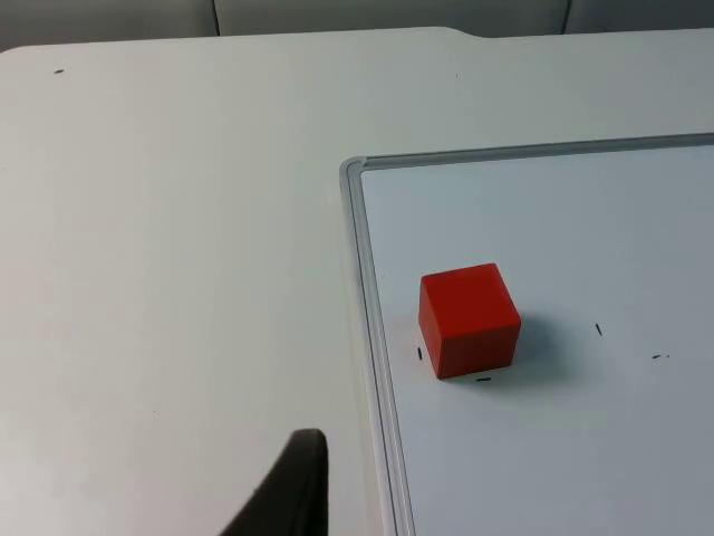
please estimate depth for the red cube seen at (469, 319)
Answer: I'd estimate 40.4 cm.
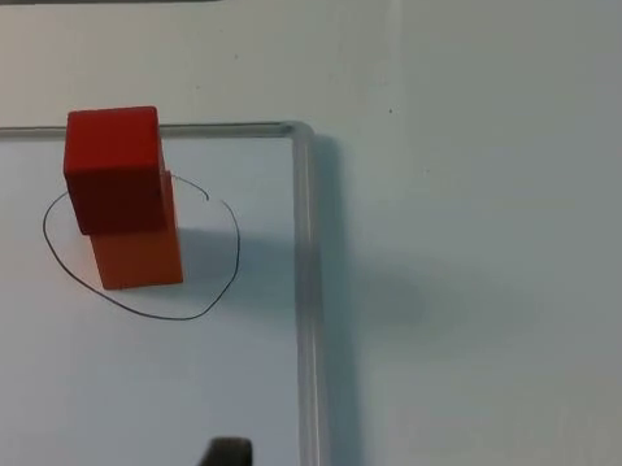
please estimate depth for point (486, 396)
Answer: I'd estimate 43.5 cm.
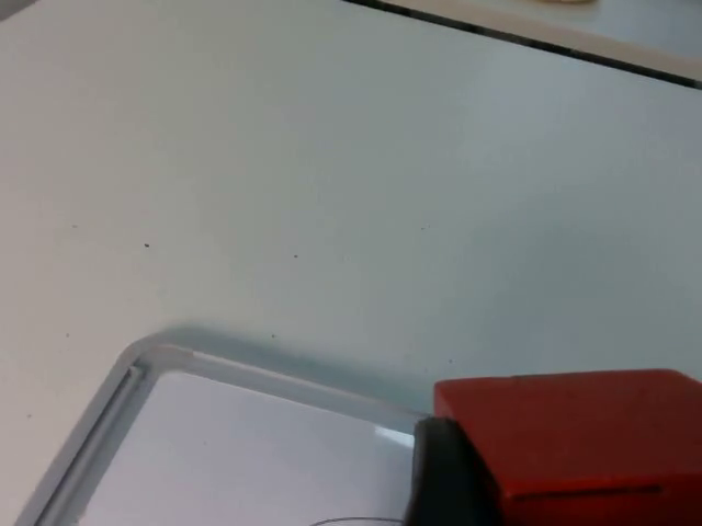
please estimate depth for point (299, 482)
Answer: I'd estimate 24.0 cm.
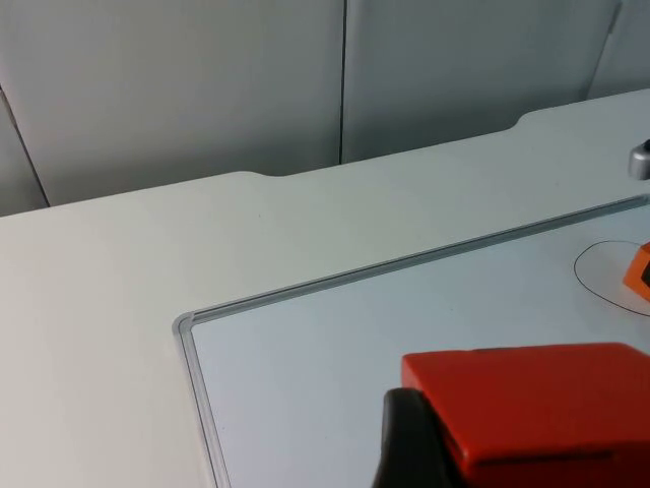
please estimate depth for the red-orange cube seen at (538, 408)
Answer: I'd estimate 10.9 cm.
